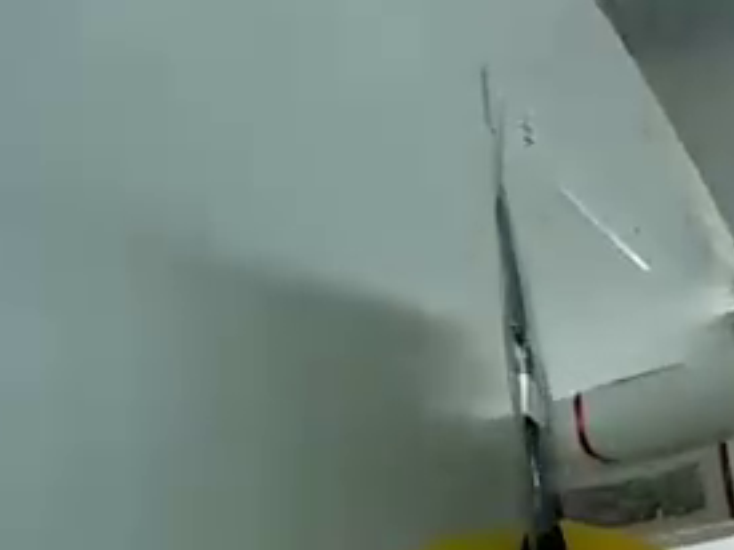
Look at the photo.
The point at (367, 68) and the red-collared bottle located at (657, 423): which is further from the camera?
point at (367, 68)
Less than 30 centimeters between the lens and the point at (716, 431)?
Yes
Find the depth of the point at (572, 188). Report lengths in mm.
385
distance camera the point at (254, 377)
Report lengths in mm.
145
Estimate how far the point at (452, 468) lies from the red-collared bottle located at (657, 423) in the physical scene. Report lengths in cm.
7.2
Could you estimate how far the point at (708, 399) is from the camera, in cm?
15.2
